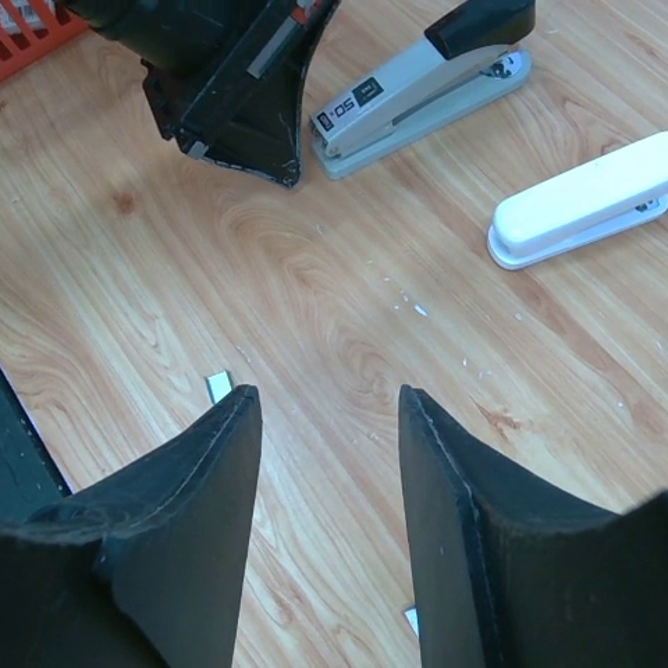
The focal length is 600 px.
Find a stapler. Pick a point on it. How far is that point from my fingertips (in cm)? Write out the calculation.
Where the fingertips would meet: at (305, 403), depth ≈ 14.9 cm
Stapler: at (464, 66), depth ≈ 34.5 cm
Forward = object depth - fingertip depth = 34.5 - 14.9 = 19.6 cm
Right of the fingertips ≈ 8.4 cm
Down from the fingertips ≈ -17.2 cm
Straight-line distance = √(forward² + right² + down²) = √(19.6² + 8.4² + (-17.2)²) = 27.4 cm
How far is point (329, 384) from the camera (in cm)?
32.7
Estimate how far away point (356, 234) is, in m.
0.36
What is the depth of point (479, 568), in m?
0.07
